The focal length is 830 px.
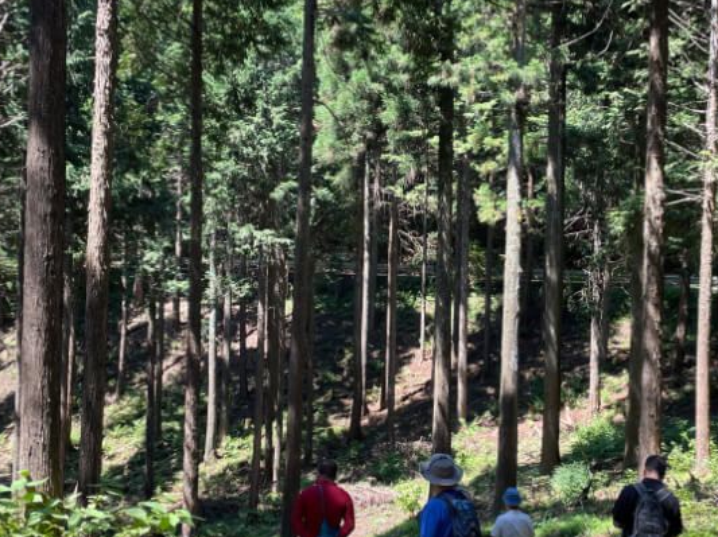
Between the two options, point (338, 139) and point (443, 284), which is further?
point (338, 139)

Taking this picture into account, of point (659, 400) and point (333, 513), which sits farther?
point (659, 400)

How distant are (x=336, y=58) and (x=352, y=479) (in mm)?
13201

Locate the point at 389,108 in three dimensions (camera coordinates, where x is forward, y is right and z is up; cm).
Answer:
(2448, 94, 468)

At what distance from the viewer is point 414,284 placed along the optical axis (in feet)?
144

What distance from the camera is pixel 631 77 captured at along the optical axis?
63.7 feet

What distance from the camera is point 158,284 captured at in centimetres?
3262

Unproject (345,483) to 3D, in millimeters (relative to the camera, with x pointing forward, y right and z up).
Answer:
(26469, -402, -6864)

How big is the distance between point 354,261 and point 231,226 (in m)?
9.61

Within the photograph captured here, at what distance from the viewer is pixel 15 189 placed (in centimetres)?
2289

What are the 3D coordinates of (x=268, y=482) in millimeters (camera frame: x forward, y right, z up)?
(29493, -3143, -7555)

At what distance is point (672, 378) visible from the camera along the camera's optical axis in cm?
3023

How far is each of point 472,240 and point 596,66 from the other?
73.8 feet

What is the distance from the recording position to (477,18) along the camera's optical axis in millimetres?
16686

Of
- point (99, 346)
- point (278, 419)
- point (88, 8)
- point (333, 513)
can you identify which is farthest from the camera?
point (278, 419)

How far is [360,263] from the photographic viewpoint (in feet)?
106

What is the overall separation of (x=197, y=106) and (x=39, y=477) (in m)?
11.5

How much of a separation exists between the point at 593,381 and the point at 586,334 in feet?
25.2

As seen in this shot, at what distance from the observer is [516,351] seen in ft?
55.8

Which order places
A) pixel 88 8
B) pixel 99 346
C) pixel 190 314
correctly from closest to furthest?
pixel 99 346
pixel 190 314
pixel 88 8

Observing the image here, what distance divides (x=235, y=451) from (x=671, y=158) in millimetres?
20583

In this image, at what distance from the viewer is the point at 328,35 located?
911 inches

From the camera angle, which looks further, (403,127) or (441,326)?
(403,127)
